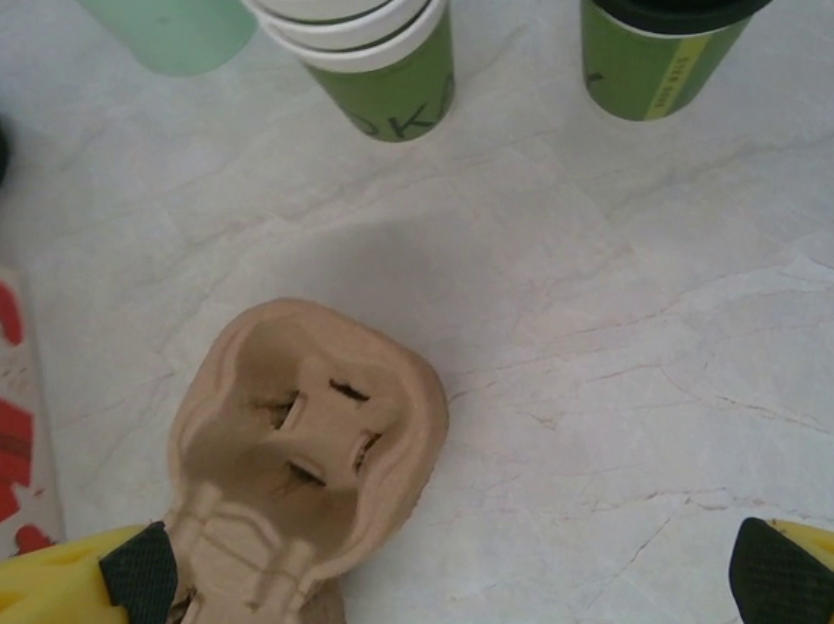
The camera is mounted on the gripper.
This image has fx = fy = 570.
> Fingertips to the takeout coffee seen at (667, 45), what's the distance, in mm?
Approximately 224 millimeters.
